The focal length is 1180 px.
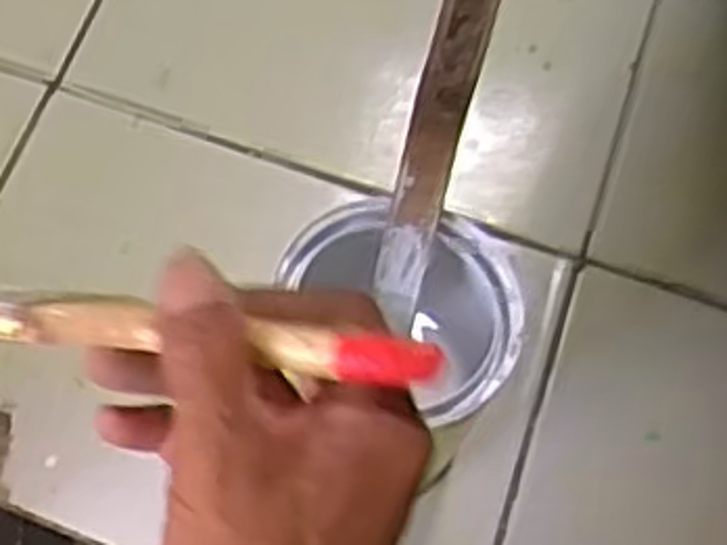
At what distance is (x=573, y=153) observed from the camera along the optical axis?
0.700 m

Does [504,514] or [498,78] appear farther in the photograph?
[498,78]

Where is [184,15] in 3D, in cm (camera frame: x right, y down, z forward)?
(-10.7, -15.3, 70.6)

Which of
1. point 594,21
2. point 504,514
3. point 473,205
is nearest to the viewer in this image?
point 504,514

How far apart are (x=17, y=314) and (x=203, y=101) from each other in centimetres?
37.1

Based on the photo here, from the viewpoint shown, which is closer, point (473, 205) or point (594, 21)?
point (473, 205)

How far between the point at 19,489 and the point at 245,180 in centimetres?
20.9

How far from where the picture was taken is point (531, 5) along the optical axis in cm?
76.1

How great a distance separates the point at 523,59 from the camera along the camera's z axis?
74.0cm

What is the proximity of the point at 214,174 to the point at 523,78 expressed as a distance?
0.659 ft

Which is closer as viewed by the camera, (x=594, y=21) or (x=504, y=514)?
(x=504, y=514)

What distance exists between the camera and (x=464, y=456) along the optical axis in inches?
23.73

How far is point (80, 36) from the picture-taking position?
69.4 cm

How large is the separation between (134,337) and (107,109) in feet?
1.227

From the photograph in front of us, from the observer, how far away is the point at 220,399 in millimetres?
295

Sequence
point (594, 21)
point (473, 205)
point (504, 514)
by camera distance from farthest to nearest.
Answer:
point (594, 21), point (473, 205), point (504, 514)

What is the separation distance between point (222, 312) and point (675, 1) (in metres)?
0.545

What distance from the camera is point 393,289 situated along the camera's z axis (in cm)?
52.5

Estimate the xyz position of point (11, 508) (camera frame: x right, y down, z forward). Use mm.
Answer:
(-173, 116, 561)

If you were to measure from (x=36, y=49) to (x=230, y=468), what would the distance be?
46.7 cm

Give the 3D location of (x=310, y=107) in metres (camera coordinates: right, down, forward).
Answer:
(-0.031, -0.092, 0.671)

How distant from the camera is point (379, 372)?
0.299 metres

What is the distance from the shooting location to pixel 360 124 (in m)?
0.662
